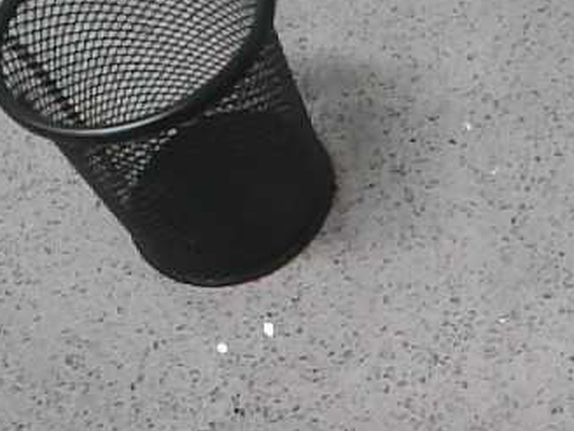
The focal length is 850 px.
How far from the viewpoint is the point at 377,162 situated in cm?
33.7

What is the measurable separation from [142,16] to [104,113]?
1.50 inches

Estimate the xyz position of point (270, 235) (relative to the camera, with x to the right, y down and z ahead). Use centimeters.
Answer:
(-0.6, 0.7, 30.9)

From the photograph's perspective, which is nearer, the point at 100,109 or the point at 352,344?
the point at 352,344

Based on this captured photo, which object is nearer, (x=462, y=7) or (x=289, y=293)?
(x=289, y=293)

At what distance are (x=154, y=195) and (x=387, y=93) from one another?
0.121 meters

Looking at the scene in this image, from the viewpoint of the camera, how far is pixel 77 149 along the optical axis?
261 millimetres

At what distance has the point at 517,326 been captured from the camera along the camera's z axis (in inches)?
11.16

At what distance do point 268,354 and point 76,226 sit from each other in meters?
0.104

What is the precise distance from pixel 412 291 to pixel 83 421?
0.124 metres

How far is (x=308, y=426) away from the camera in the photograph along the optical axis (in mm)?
284

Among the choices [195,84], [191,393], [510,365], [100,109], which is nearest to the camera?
[510,365]

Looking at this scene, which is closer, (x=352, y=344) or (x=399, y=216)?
(x=352, y=344)

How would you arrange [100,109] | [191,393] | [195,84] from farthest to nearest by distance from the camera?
[195,84] → [100,109] → [191,393]

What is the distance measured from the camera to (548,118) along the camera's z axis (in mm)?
327

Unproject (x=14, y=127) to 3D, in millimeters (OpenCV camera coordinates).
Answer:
(-117, -38, 397)

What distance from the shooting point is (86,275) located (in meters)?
0.342

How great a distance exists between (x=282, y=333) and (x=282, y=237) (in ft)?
0.115

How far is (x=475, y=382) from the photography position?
0.277m

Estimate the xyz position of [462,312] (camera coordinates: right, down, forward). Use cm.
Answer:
(6.1, 3.4, 29.2)

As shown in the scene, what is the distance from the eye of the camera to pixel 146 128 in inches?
9.59

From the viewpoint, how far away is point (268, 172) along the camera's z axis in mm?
287

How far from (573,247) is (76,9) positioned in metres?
0.188
